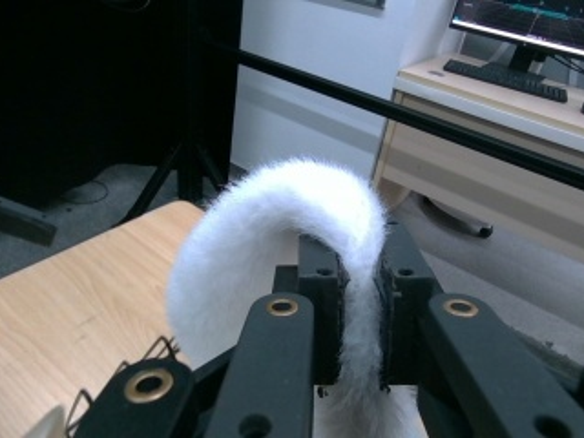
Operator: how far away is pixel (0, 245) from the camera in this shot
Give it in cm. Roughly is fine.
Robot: 145 centimetres
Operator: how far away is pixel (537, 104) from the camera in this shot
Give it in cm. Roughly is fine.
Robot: 120 centimetres
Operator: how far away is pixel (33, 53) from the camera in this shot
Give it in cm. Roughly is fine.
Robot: 126 centimetres
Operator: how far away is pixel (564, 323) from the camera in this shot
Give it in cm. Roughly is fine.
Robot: 144 centimetres
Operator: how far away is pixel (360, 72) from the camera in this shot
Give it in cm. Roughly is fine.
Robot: 138 centimetres
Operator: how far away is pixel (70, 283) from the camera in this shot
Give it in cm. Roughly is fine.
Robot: 58 centimetres
